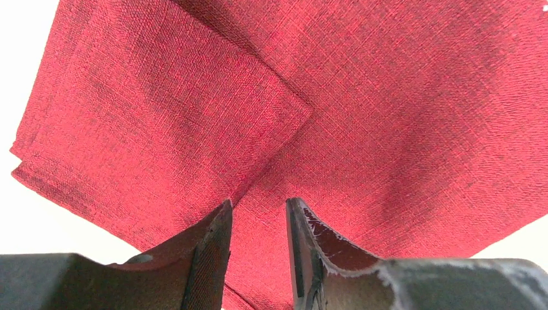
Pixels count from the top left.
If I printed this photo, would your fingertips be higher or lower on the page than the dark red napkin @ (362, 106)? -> lower
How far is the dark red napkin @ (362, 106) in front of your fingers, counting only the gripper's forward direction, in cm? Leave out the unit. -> 3.1
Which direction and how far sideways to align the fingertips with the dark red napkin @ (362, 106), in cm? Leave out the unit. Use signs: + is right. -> +5.0
